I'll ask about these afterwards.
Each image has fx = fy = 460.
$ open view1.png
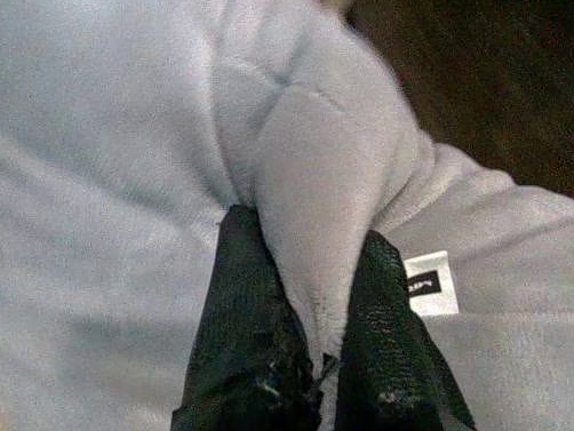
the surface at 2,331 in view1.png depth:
11.4 cm
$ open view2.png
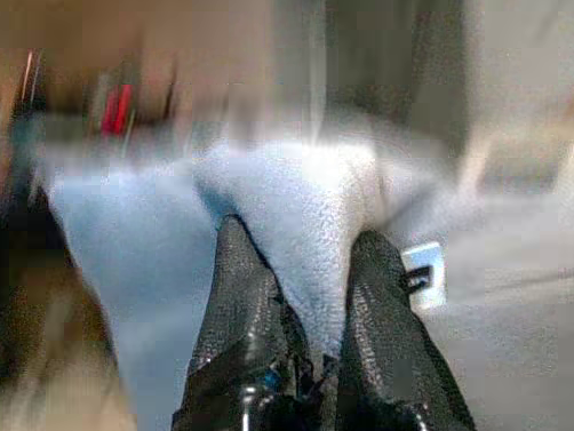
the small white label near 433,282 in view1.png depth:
11.6 cm
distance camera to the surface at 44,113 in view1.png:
9.4 cm
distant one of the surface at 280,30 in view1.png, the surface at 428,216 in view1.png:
the surface at 428,216 in view1.png
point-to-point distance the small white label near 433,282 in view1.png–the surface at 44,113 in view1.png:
9.7 cm
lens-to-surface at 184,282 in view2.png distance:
11.6 cm
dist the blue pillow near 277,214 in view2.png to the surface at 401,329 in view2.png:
2.6 cm
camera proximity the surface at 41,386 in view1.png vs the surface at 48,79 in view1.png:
the surface at 48,79 in view1.png
